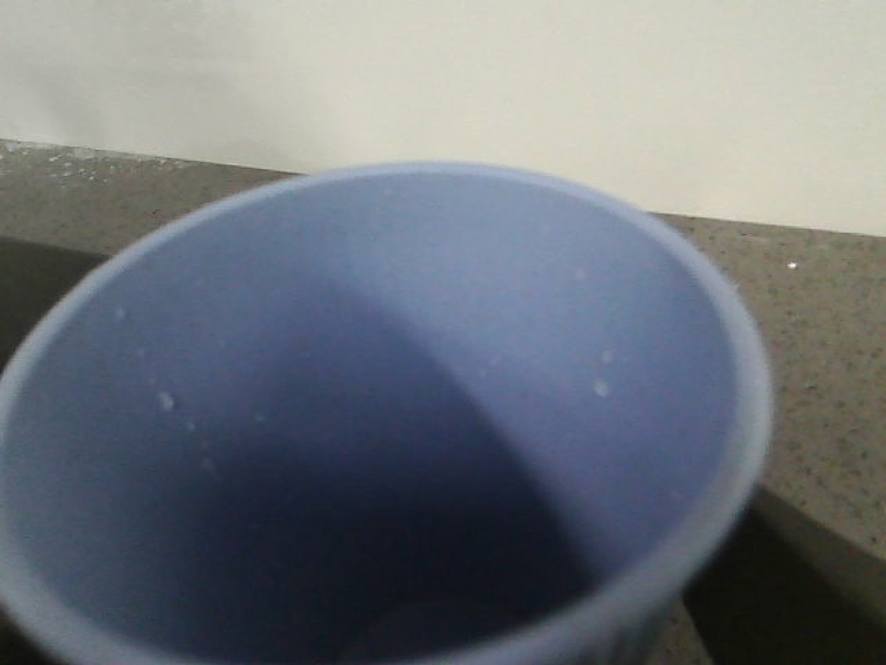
Q: How much should the hand move in the plane perpendicular to the gripper's axis to point right at the blue cup @ (438, 414)?
A: 0.3 cm left, then 1.1 cm up
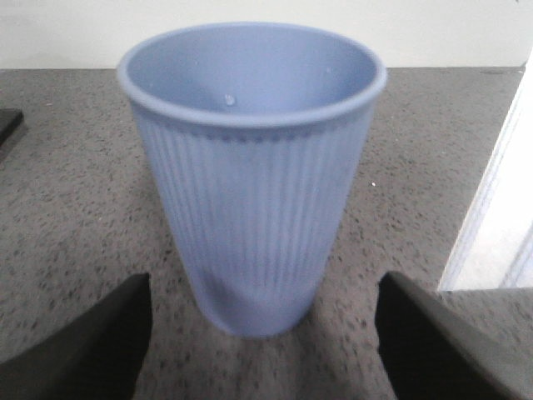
Q: How much should the hand move in the plane perpendicular to the gripper's axis to point right at the pale blue ribbed cup @ (271, 199)?
A: 0.1 cm left, then 2.8 cm up
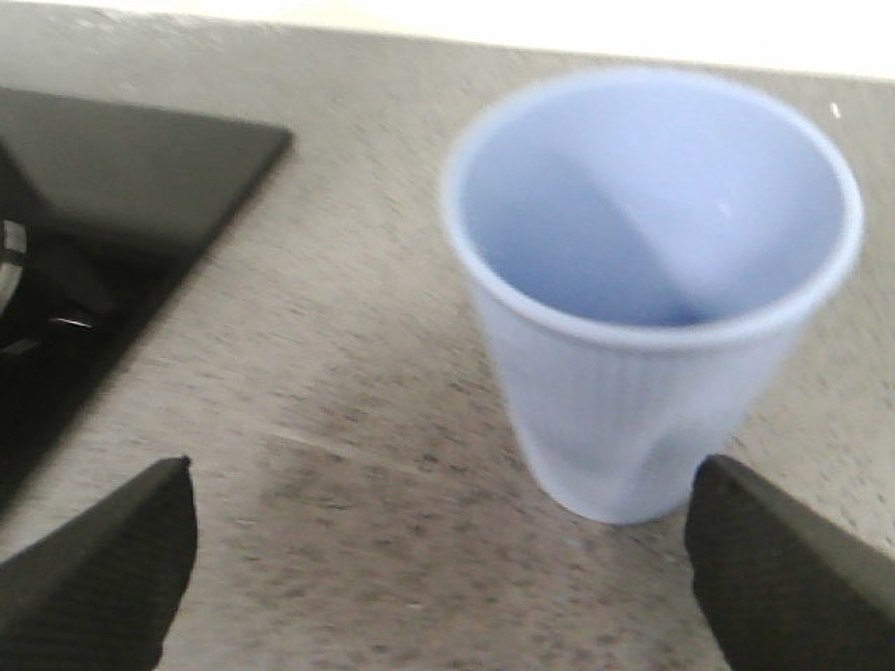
Q: How much should the hand move in the plane perpendicular to the gripper's axis to point right at the cup @ (653, 224)?
A: 5.4 cm right, then 2.9 cm up
